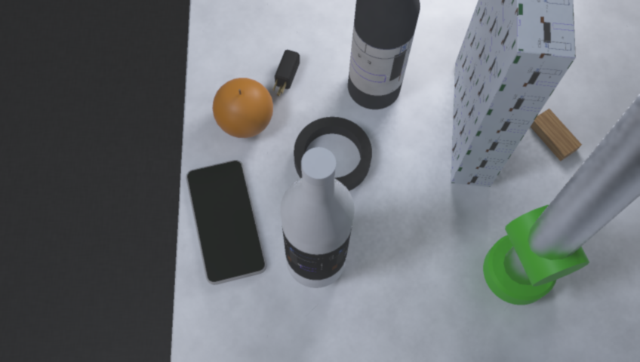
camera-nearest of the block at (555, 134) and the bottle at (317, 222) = The bottle.
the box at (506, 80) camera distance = 25.8 inches.
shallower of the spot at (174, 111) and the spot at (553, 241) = The spot at (553, 241).
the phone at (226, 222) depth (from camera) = 34.1 inches.
